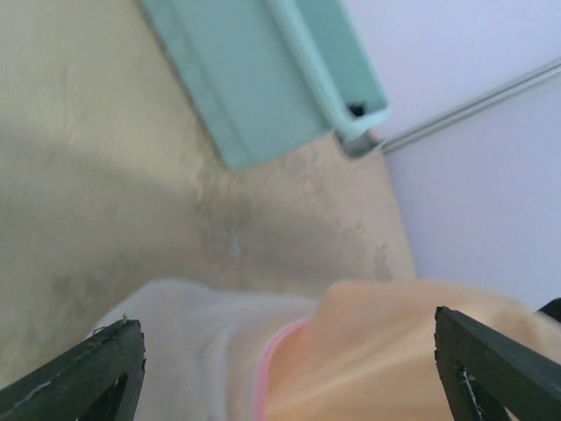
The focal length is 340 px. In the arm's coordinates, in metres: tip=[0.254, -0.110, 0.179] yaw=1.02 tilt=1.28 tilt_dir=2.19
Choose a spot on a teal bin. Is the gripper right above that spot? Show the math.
Teal bin: pixel (277, 74)
Where the gripper would land: (43, 392)
Gap right in the picture ≈ 0.045 m
Gap up in the picture ≈ 0.228 m
Picture right, in the arm's axes = (cos(yaw), sin(yaw)) = (cos(1.02), sin(1.02)) = (0.523, 0.852)
Picture up, in the arm's axes = (-sin(yaw), cos(yaw)) = (-0.852, 0.523)
Move = gap right * picture right + gap up * picture up = 0.045 * (0.523, 0.852) + 0.228 * (-0.852, 0.523) = (-0.171, 0.158) m
Target = tip + move = (0.254, -0.110) + (-0.171, 0.158) = (0.083, 0.048) m
Distance to move = sqrt((-0.171)^2 + 0.158^2) = 0.233 m
Lined up (within 0.02 m)? 0.233 >= 0.02, so no
